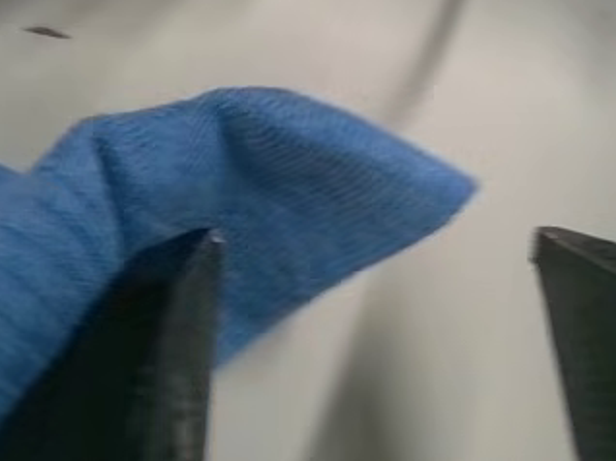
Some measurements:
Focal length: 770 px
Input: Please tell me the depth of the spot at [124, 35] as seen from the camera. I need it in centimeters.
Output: Estimated at 15.5 centimeters.
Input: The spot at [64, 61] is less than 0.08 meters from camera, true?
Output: No.
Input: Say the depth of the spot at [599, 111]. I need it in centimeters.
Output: Approximately 19.8 centimeters.
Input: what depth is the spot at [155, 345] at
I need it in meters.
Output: 0.066 meters.
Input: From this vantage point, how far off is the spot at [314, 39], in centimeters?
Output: Its depth is about 17.6 centimeters.
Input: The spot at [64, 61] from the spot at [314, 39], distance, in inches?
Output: ~2.3 inches
